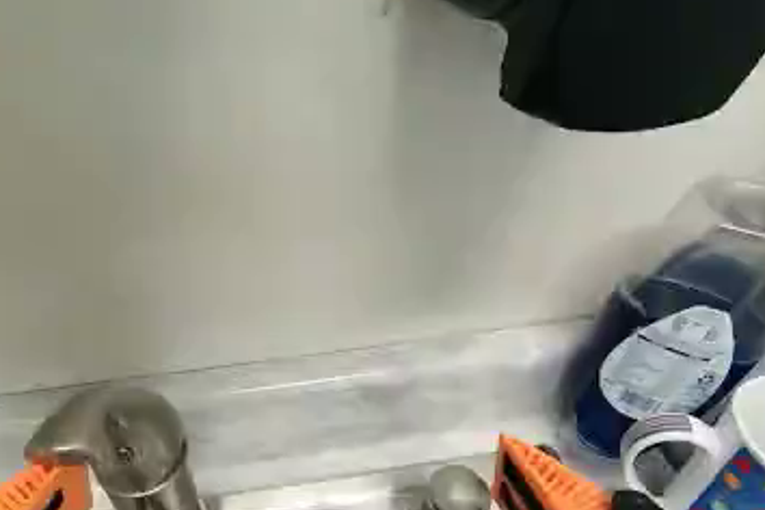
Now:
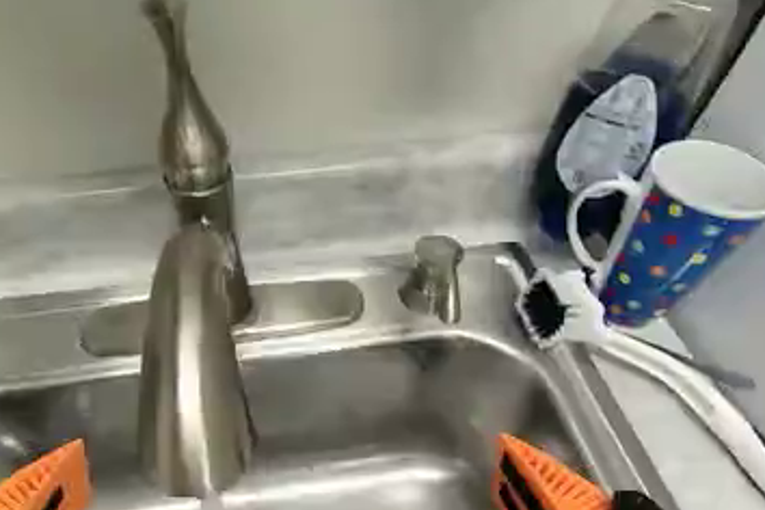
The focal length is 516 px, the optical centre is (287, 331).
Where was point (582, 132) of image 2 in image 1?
[634, 354]
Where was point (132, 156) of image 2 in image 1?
[63, 376]
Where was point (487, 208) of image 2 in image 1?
[510, 409]
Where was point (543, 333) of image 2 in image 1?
out of view
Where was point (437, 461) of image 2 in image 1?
out of view
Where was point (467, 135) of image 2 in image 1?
[484, 332]
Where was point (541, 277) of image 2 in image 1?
out of view
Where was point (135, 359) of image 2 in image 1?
out of view
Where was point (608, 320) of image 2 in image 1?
out of view
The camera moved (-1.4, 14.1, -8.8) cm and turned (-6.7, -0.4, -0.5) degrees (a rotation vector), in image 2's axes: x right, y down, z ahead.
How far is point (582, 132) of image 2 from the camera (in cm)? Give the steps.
Match in image 1: (634, 354)
Lens distortion: small
Corrected for the turn = (634, 354) rotated by (6.7, 0.4, 0.5) degrees = (640, 297)
Disparity in y = 297 - 132 = 165 px
Pixels from centre = 297 - 331 = -34 px
Depth = (focal length * move down - pixels from centre * move ahead) / disparity = (516 * 14.1 - (-34) * (-8.8)) / 165 = (7275.6 - 299.2) / 165 = 6976.4 / 165 = 42.3 cm
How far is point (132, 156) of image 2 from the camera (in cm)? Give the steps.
Match in image 1: (63, 376)
Lens distortion: small
Corrected for the turn = (63, 376) rotated by (6.7, 0.4, 0.5) degrees = (68, 314)
Disparity in y = 314 - 156 = 158 px
Pixels from centre = 314 - 331 = -17 px
Depth = (focal length * move down - pixels from centre * move ahead) / disparity = (516 * 14.1 - (-17) * (-8.8)) / 158 = (7275.6 - 149.6) / 158 = 7126 / 158 = 45.1 cm
